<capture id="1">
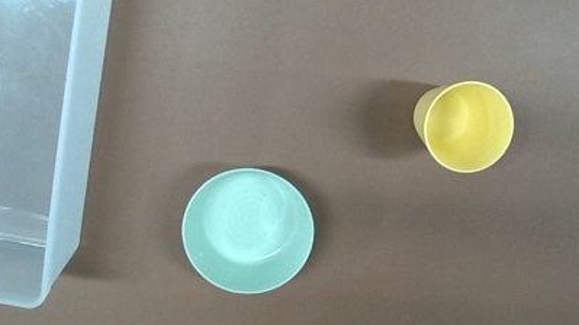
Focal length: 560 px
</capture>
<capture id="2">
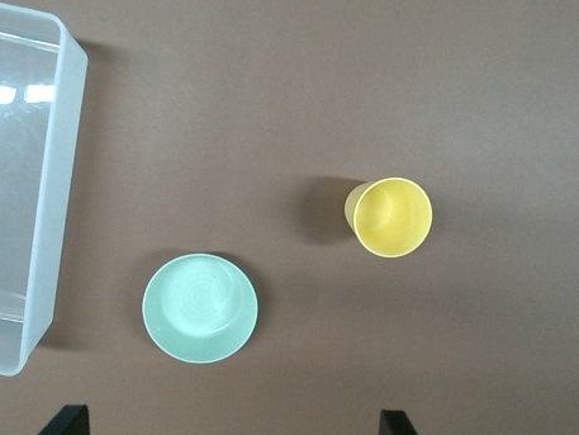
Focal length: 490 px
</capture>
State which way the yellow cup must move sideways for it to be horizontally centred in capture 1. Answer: Left
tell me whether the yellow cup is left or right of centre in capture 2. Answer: Right
